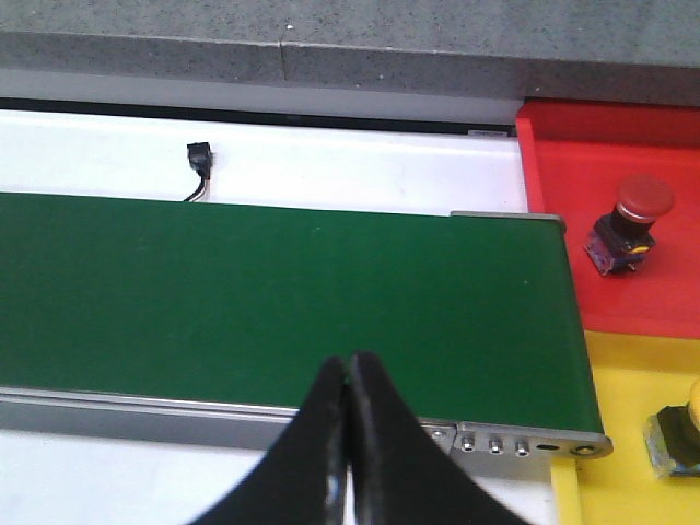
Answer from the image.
[request] i need the depth for the red button
Use cm. Return JSON.
[reply] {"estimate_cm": 37.4}
[request] How far is it, along the gripper's heading, from the fingertips to the yellow tray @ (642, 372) in cm? Return JSON.
[reply] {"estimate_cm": 22.4}
[request] Based on this wrist cam shot, is the red button left of where the TCP is now? Return JSON.
[reply] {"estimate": false}
